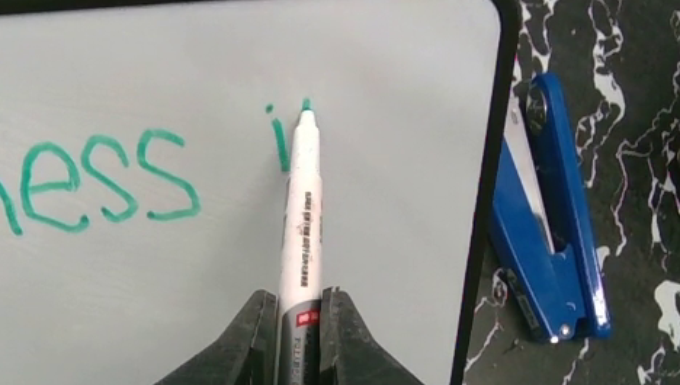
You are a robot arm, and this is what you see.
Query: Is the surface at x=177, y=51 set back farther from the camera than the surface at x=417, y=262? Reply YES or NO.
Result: NO
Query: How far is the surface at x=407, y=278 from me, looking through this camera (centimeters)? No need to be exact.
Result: It's about 24 centimetres away.
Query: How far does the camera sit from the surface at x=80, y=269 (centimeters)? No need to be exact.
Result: Close to 21 centimetres.
